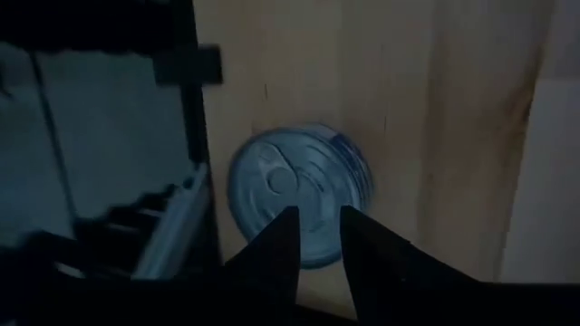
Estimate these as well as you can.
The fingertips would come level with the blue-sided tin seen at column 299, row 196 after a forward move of 50 mm.
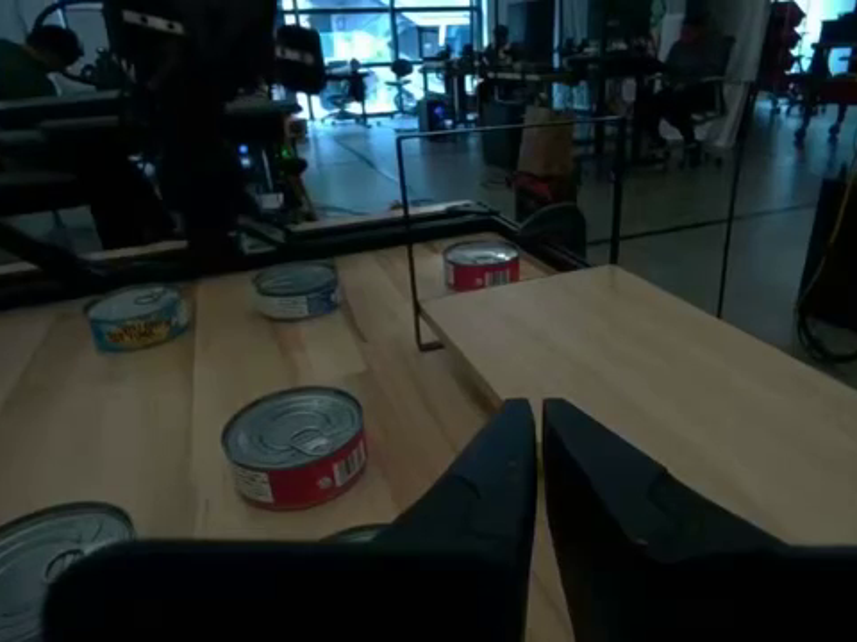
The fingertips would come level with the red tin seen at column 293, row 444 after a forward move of 200 mm.
